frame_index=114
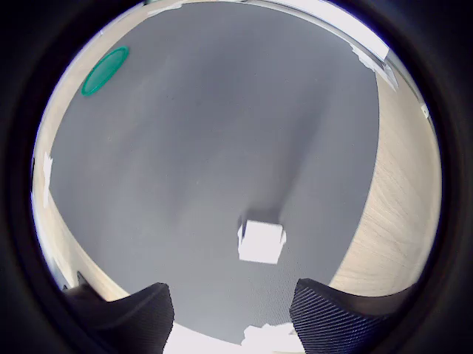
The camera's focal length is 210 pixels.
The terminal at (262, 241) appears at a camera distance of 12.7cm.
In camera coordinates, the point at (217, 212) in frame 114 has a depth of 13.7cm.
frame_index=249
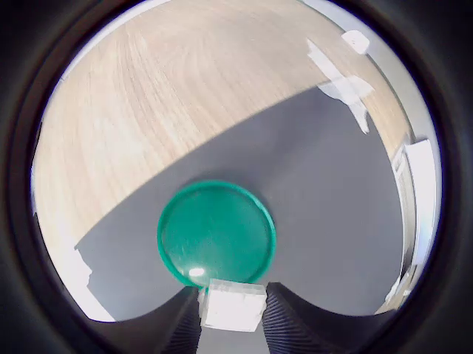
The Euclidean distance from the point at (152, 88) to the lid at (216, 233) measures 13.2cm.
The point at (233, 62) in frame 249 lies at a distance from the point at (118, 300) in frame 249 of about 26.2cm.
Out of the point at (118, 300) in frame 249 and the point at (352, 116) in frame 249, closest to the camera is the point at (118, 300) in frame 249.
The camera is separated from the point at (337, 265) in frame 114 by 13.3cm.
